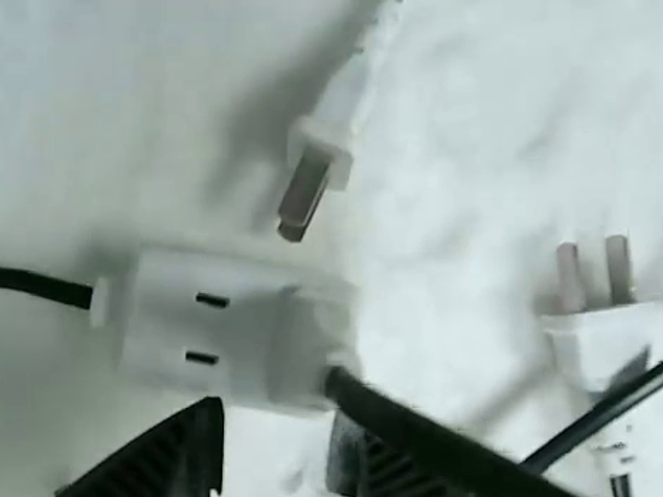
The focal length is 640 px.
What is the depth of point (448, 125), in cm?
14.0
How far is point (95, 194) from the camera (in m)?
0.139
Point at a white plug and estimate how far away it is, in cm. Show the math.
Location: (245, 332)
Endpoints: (93, 302), (355, 353)
Size in pixels = √((355 − 93)² + (353 − 302)²) = 267 px
True size ≈ 5.7 cm
Depth = focal length × true size / size in pixels = 640 × 5.7 / 267 = 13.7 cm
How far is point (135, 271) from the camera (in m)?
0.134
